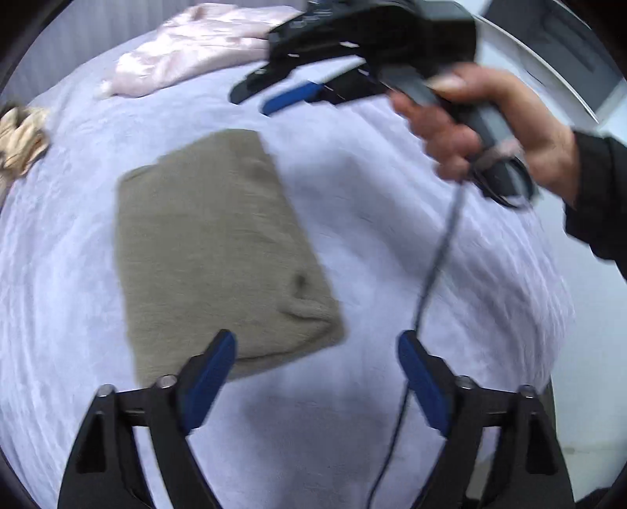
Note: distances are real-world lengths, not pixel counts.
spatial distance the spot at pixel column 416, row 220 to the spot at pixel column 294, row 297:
19 centimeters
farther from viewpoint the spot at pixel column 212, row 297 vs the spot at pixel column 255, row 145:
the spot at pixel column 255, row 145
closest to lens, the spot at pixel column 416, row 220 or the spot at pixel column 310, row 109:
the spot at pixel column 416, row 220
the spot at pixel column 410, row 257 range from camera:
28 centimeters
